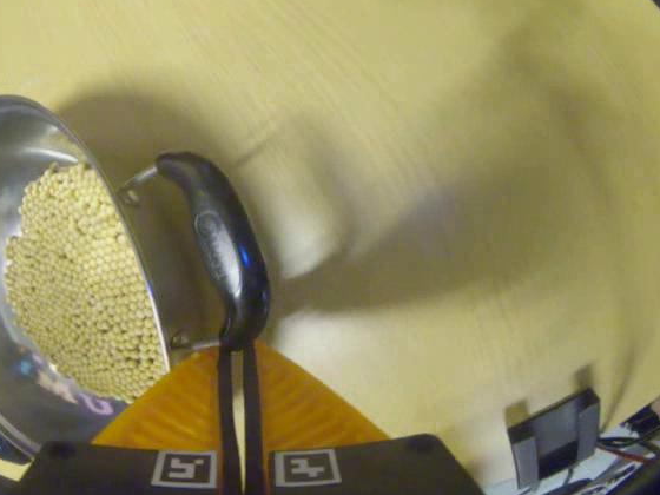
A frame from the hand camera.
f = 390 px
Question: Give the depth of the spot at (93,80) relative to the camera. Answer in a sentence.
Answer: The spot at (93,80) lies at roughly 20.2 cm from the camera.

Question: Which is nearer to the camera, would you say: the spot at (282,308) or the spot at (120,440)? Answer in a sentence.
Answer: Out of the spot at (282,308) and the spot at (120,440), closest to the camera is the spot at (120,440).

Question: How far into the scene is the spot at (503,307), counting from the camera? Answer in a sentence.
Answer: Looking through the camera, the spot at (503,307) is about 17.6 cm away.

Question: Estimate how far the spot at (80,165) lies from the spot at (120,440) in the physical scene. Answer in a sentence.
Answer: Between the spot at (120,440) and the spot at (80,165), the distance is 20.6 cm.

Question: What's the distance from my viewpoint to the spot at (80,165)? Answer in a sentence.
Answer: The camera is separated from the spot at (80,165) by 20.0 cm.

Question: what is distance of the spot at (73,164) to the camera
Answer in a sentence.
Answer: Along the camera's viewing axis, the spot at (73,164) is 20.4 cm out.

